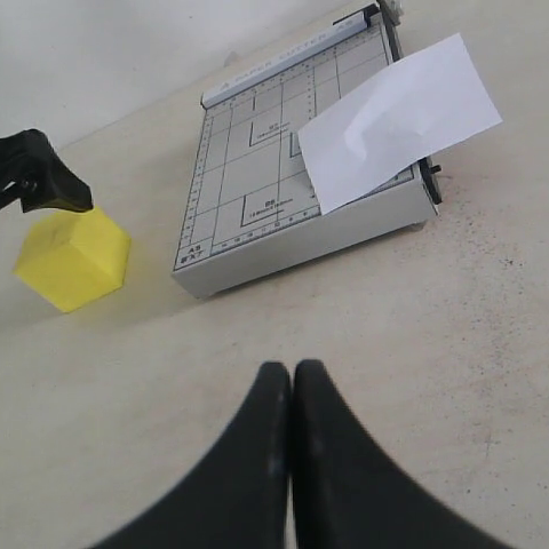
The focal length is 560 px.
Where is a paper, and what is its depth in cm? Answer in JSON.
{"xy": [427, 102], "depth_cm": 35.5}
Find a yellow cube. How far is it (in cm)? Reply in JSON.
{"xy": [73, 256], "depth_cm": 44.5}
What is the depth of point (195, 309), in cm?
41.0
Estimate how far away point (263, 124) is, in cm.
45.4
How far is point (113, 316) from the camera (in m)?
0.455
